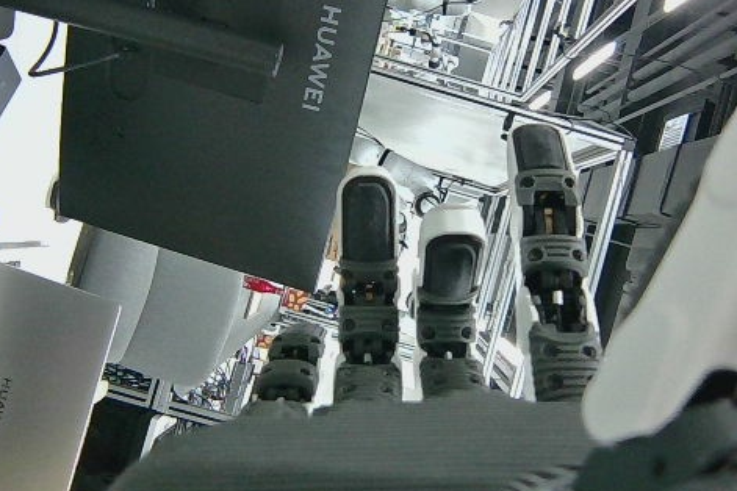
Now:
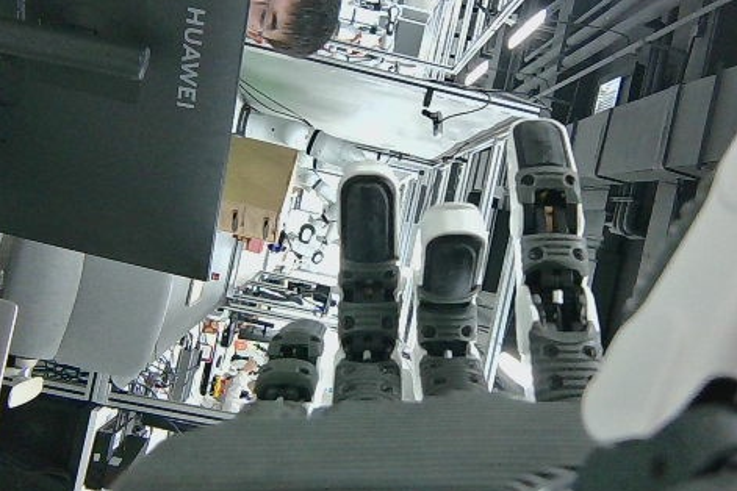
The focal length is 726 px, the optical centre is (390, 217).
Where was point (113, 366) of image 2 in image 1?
[176, 375]
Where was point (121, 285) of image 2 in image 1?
[189, 293]
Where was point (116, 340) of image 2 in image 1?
[181, 348]
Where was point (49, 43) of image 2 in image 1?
[185, 33]
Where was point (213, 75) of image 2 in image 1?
[342, 78]
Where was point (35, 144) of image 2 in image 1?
[151, 140]
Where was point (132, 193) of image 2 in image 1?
[245, 195]
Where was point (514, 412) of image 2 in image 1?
on the gripper
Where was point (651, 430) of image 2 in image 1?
on the gripper
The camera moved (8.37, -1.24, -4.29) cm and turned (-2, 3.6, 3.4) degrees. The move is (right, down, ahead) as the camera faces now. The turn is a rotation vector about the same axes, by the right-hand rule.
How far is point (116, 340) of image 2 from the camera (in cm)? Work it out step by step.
Same point in image 1: (181, 348)
Lens distortion: small
With the camera's turn undone = (181, 348) rotated by (2, -3.6, -3.4) degrees = (140, 338)
Shift in x = 140 - 116 = 24 px
Pixels from centre = 140 - 390 = -250 px
Depth = (focal length * move right - pixels from centre * move ahead) / shift = (726 * 8.37 - (-250) * (-4.29)) / 24 = (6076.62 - 1072.5) / 24 = 5004.12 / 24 = 208.5 cm
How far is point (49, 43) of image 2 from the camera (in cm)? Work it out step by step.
Same point in image 1: (185, 33)
Lens distortion: small
With the camera's turn undone = (185, 33) rotated by (2, -3.6, -3.4) degrees = (121, 16)
Shift in x = 121 - 49 = 72 px
Pixels from centre = 121 - 390 = -269 px
Depth = (focal length * move right - pixels from centre * move ahead) / shift = (726 * 8.37 - (-269) * (-4.29)) / 72 = (6076.62 - 1154.01) / 72 = 4922.61 / 72 = 68.4 cm
